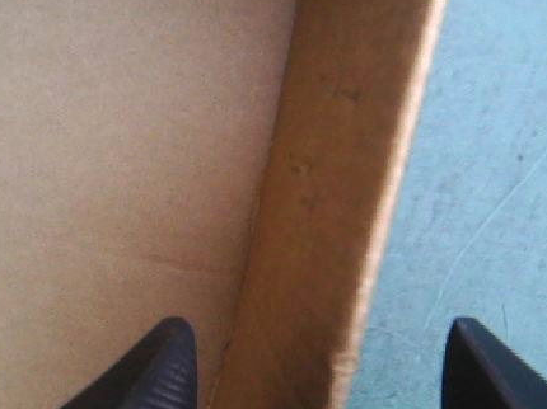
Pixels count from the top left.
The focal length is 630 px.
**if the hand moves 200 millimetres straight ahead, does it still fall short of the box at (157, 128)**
nope

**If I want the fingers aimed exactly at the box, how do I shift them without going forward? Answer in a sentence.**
Aligning the claw with the box in the gripper frame takes 48 millimetres left and 26 millimetres up.

